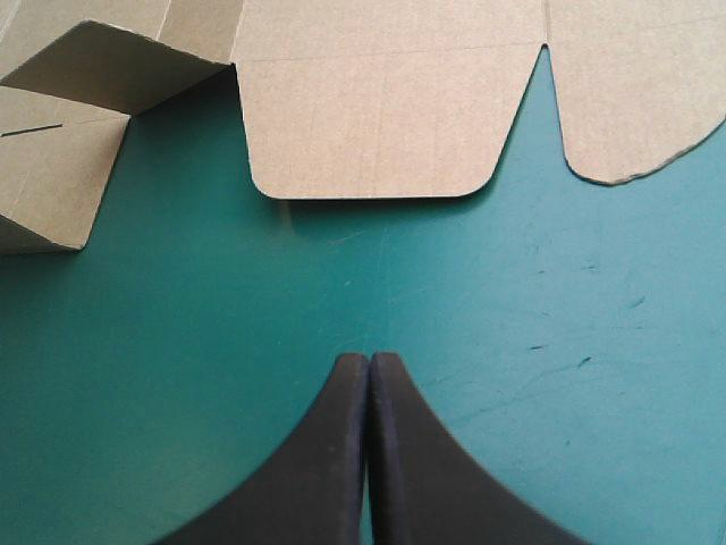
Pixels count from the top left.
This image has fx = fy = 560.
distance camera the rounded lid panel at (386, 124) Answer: About 30.5 centimeters.
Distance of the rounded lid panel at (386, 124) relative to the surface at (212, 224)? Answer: Approximately 11.4 centimeters.
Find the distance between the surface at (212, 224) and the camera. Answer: Maybe 32.3 centimeters.
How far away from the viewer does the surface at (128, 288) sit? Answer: The surface at (128, 288) sits about 32.0 centimeters away.
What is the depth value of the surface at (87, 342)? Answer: Roughly 31.1 centimeters.
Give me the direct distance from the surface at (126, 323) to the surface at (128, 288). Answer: Estimated: 2.1 centimeters.
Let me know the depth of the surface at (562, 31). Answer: Somewhere near 30.6 centimeters.
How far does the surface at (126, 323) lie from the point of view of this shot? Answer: That's 30.9 centimeters.
